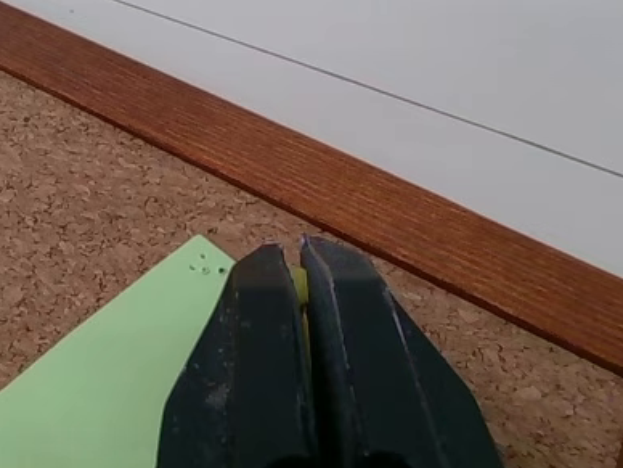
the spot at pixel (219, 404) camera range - 6 centimetres
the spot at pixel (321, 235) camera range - 12 centimetres
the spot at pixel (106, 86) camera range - 14 centimetres
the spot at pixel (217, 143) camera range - 13 centimetres
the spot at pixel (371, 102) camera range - 16 centimetres
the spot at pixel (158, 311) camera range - 10 centimetres
